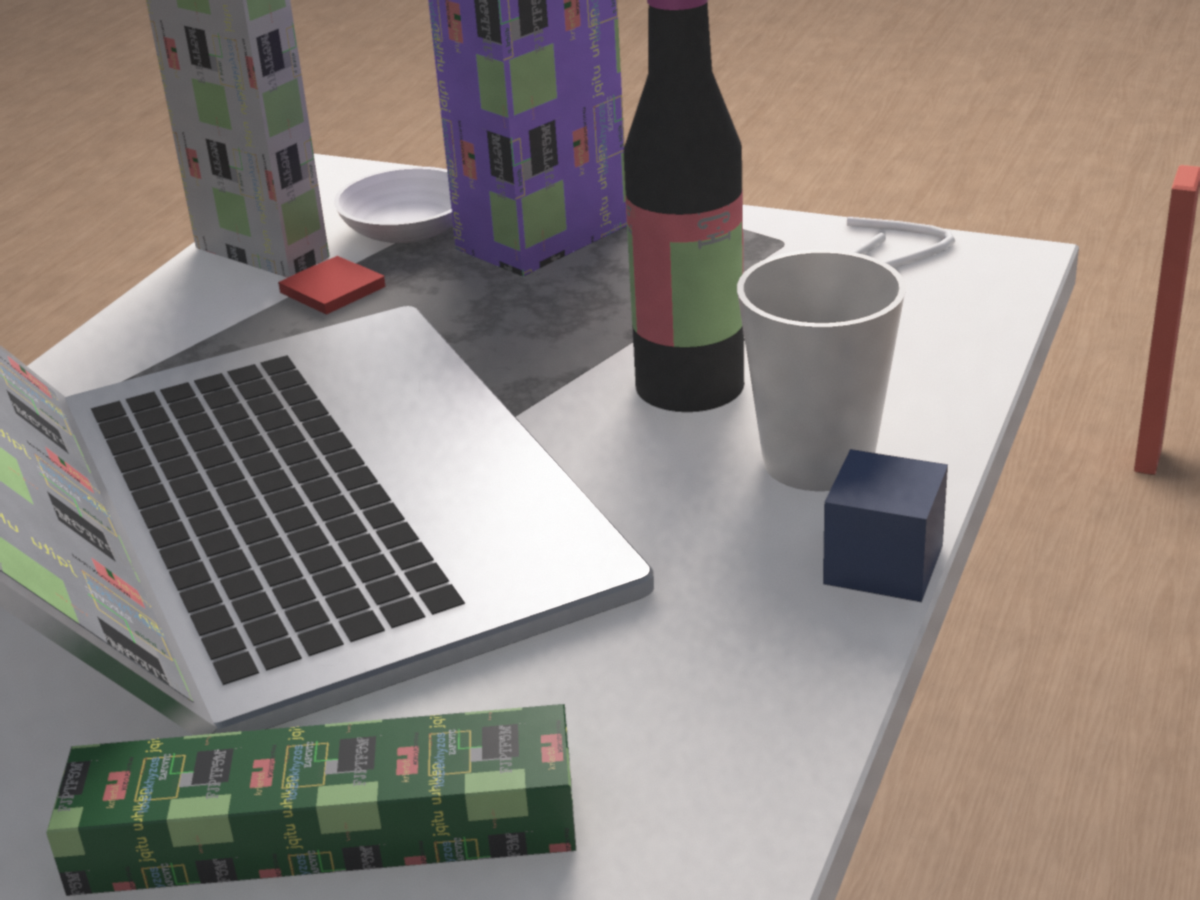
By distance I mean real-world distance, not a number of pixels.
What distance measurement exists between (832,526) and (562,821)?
0.199 meters

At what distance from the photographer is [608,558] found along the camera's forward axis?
78.2 cm

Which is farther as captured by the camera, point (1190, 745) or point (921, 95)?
point (921, 95)

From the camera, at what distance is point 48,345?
118.15 inches

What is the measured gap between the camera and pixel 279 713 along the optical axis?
711mm

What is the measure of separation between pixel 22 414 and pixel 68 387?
0.464 ft

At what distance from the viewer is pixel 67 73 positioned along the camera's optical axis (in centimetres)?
420.5

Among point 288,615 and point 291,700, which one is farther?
point 288,615

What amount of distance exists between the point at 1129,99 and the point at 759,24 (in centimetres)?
97.2

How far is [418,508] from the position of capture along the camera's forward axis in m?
0.825

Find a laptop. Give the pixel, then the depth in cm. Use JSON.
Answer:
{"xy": [292, 524], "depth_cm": 81.8}

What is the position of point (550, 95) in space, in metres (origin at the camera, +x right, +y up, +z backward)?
(-0.030, 0.211, -1.018)

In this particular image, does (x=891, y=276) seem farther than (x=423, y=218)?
No

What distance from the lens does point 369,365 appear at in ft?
3.109

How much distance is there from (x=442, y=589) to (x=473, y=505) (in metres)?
0.068

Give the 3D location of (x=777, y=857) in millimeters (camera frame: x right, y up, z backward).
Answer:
(66, -152, -638)

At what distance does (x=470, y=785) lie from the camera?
0.630 m

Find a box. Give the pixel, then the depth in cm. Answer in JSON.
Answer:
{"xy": [313, 800], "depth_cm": 62.8}

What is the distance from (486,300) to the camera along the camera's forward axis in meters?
1.032
